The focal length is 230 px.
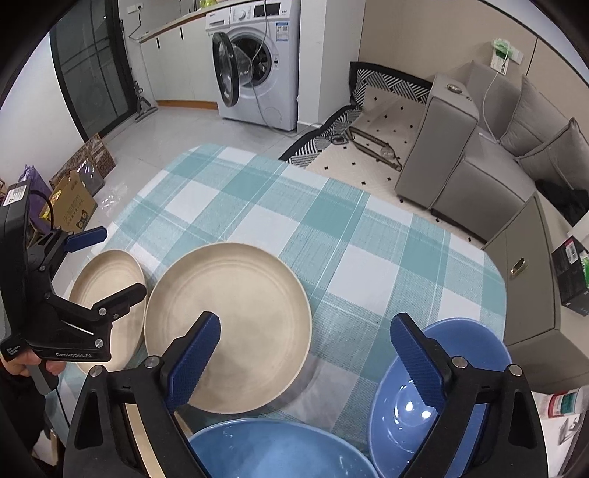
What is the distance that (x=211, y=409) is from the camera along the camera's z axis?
0.563ft

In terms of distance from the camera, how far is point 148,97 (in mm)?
1473

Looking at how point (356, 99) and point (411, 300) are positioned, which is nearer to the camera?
point (411, 300)

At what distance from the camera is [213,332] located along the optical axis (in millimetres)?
101

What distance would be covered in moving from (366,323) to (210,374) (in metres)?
0.190

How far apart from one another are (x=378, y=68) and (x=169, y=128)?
1.586 meters

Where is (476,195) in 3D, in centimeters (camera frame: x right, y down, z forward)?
(66.2, -23.0, 66.4)

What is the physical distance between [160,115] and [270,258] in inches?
88.76

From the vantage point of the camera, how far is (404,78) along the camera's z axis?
0.991 metres

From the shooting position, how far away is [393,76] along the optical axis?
40.06 inches

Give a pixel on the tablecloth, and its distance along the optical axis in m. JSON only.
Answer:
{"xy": [331, 228], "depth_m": 0.314}

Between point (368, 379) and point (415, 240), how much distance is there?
20.7 centimetres

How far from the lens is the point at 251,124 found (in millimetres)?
1289

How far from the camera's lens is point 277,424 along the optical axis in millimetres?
125

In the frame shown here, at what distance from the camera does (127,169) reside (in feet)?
3.647

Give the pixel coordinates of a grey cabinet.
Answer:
(533,279)

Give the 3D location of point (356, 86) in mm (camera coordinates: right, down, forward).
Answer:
(350, -1140, 1194)

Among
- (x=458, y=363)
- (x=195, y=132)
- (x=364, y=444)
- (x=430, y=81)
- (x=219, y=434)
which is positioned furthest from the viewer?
(x=195, y=132)

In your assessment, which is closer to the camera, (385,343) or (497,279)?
(385,343)
